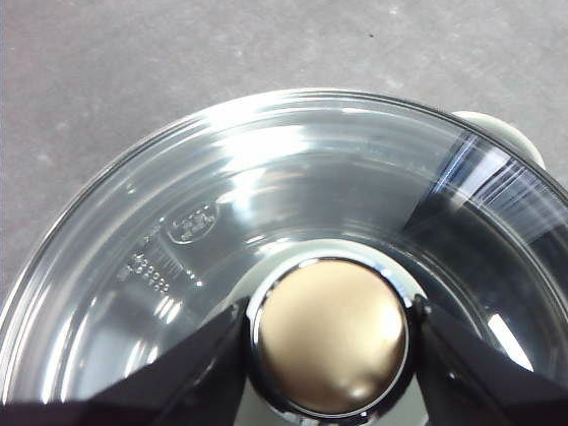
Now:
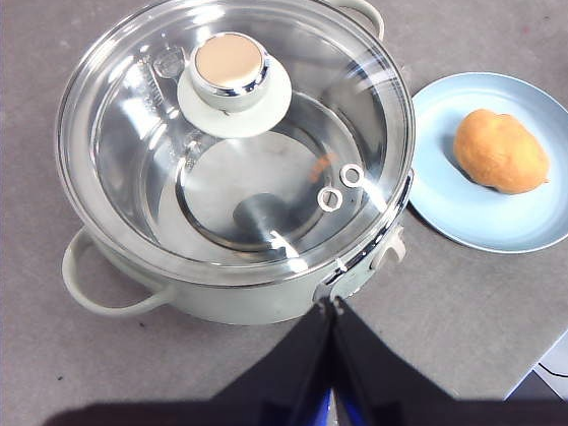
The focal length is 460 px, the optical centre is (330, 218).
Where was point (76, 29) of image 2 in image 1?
[62, 137]
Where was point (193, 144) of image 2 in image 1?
hidden
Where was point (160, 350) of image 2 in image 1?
out of view
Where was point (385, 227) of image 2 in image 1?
out of view
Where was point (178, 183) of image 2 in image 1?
hidden
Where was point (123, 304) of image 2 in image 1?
out of view
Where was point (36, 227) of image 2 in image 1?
out of view
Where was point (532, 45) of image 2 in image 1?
out of view
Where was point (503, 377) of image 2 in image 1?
out of view
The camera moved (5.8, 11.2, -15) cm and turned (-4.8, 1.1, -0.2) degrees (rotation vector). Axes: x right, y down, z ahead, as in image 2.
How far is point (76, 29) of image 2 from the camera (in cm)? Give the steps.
Same point in image 1: (62, 137)
Lens distortion: small
Without the rotation = (62, 137) rotated by (4.8, -1.1, 0.2) degrees = (45, 94)
Shift in y = 94 - 29 = 65 px
Pixels from centre = 94 - 218 = -124 px
Depth = (focal length × move down - pixels from centre × move ahead) / shift = (460 × 11.2 - (-124) × (-15)) / 65 = (5152 - 1860) / 65 = 3292 / 65 = 50.6 cm
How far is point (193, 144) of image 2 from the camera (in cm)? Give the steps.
Same point in image 1: hidden, so can't triangulate
Estimated depth ≈ 41.2 cm
